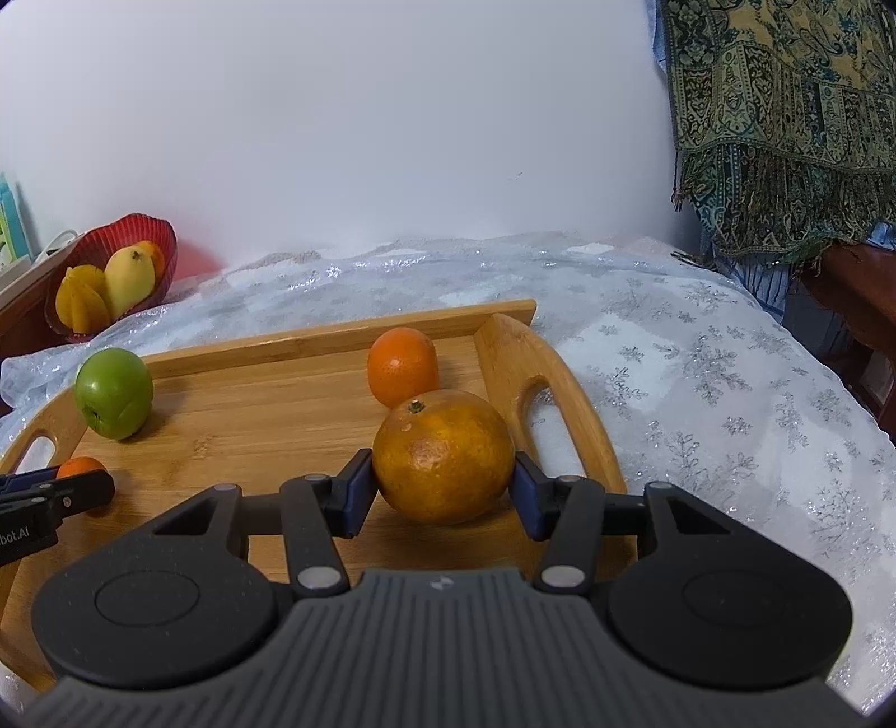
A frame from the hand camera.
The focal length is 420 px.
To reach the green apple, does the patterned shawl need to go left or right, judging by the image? left
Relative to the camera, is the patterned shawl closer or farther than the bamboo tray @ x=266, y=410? farther
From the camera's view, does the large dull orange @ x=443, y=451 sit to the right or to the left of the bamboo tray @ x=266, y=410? right
